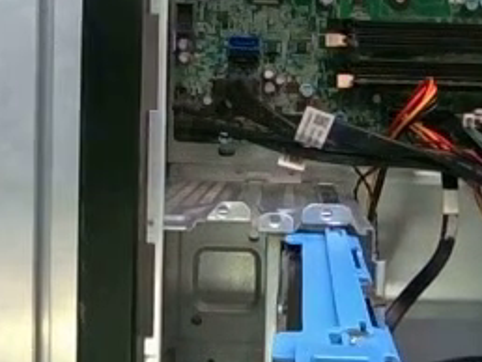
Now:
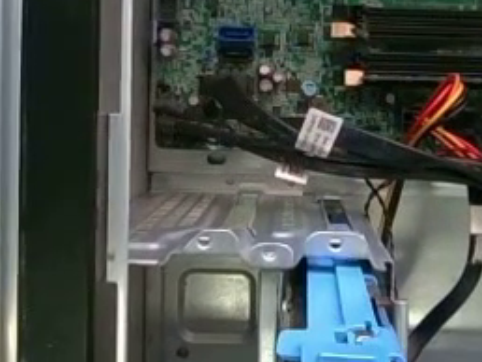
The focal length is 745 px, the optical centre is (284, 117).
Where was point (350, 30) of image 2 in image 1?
[342, 40]
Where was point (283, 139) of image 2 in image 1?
[284, 132]
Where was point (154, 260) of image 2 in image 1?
[182, 226]
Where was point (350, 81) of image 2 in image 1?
[342, 83]
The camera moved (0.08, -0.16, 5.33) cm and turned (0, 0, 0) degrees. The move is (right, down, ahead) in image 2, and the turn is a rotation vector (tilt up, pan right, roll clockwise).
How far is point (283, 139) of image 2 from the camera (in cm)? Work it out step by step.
Same point in image 1: (284, 132)
Lens distortion: small
With the camera's turn undone = (284, 132) rotated by (0, 0, 0) degrees = (284, 132)
Parallax in y = 132 - 139 = -7 px, too small to triangulate
Depth ≈ 28.1 cm
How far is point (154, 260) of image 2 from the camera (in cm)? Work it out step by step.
Same point in image 1: (182, 226)
Lens distortion: small
With the camera's turn undone = (182, 226) rotated by (0, 0, 0) degrees = (182, 226)
Parallax in y = 226 - 260 = -34 px
Pixels from centre = 226 - 117 = 109 px
Depth = (focal length × move down - pixels from centre × move ahead) / parallax = (745 × (-0.16) - 109 × 5.33) / (-34) = (-119.2 - 580.97) / (-34) = -700.17 / (-34) = 20.6 cm
